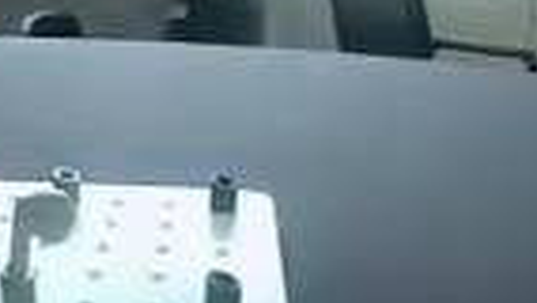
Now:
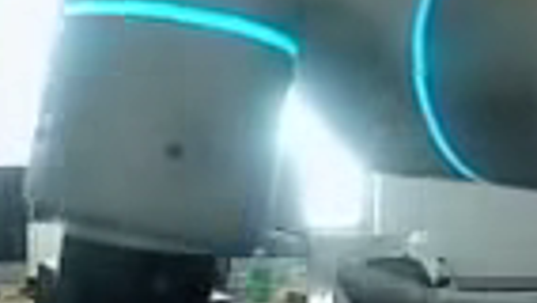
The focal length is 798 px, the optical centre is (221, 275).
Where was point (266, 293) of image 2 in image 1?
out of view
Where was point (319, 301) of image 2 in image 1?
out of view
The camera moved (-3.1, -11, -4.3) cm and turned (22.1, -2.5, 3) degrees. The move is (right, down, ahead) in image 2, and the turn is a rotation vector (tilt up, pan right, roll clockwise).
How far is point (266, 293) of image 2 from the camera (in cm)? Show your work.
Same point in image 1: out of view, so can't triangulate
Depth ≈ 228.2 cm
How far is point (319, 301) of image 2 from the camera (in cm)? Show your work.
Same point in image 1: out of view, so can't triangulate
Depth ≈ 219.8 cm
